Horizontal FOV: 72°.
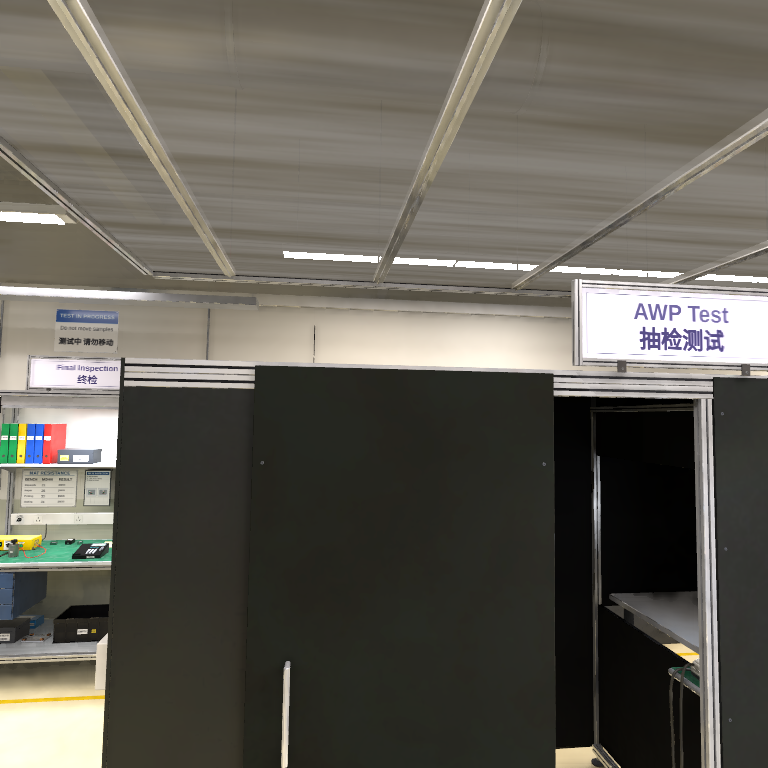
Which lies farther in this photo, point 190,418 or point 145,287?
point 145,287

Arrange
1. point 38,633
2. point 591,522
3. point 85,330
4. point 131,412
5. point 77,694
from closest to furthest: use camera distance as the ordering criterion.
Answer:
point 131,412 < point 591,522 < point 77,694 < point 38,633 < point 85,330

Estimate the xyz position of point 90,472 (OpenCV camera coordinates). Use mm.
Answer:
(-2444, 737, 4405)

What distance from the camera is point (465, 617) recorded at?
1.616 m

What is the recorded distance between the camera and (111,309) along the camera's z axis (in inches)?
179.62

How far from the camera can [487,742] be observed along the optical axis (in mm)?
1601

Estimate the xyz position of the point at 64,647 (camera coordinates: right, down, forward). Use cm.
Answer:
(-229.0, 188.8, 379.2)

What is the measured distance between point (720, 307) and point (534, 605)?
1.183 meters

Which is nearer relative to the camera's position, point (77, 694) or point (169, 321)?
point (77, 694)

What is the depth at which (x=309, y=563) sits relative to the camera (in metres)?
1.568

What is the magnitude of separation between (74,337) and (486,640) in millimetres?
4294

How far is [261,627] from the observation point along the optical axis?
154.0 cm

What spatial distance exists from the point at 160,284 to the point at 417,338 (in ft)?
7.620

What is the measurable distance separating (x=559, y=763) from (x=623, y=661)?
2.515ft

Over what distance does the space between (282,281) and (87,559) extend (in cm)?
247.0

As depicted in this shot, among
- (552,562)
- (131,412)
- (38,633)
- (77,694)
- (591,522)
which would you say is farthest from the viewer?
(38,633)

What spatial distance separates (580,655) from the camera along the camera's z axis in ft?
9.852

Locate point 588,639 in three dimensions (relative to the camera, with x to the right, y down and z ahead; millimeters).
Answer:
(1165, 1456, 3014)

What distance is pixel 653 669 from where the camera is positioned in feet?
8.222

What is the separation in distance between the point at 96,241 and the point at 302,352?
2006 millimetres

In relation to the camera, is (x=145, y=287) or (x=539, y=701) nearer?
(x=539, y=701)

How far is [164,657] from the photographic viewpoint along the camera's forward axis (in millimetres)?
1531

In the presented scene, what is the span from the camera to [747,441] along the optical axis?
180.0 cm
